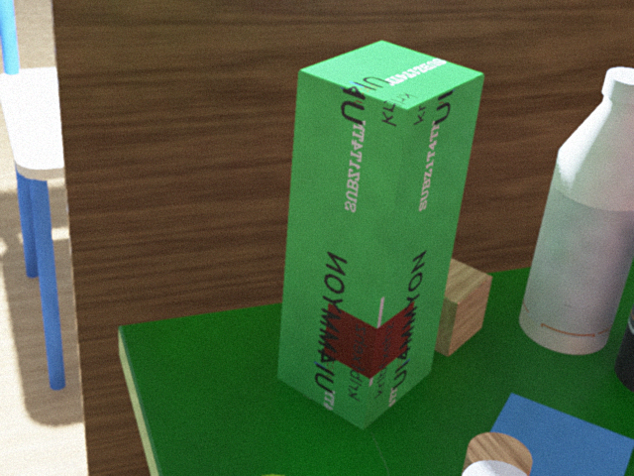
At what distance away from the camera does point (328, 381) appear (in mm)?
566

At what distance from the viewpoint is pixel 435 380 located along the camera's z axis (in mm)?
610

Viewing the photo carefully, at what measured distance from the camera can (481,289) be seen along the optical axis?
0.64 meters

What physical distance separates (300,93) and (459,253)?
23.13 inches

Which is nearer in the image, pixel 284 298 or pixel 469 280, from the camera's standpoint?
pixel 284 298

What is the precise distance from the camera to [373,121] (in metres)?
0.47

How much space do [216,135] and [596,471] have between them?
0.48 metres

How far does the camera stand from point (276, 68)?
2.767ft

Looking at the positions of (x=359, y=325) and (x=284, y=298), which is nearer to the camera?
(x=359, y=325)

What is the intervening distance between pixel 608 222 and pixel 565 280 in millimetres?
54

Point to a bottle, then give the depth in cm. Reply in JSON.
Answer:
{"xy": [586, 230], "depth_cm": 59.7}

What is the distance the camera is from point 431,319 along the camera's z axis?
581 mm

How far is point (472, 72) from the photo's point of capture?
504 mm

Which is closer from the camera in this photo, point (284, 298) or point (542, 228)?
point (284, 298)

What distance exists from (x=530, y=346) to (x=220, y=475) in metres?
0.26

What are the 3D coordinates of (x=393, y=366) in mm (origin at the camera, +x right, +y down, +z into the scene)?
(48, 81, 562)

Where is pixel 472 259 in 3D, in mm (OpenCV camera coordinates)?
(184, 25, 1056)

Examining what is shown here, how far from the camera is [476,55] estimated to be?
91.2 centimetres
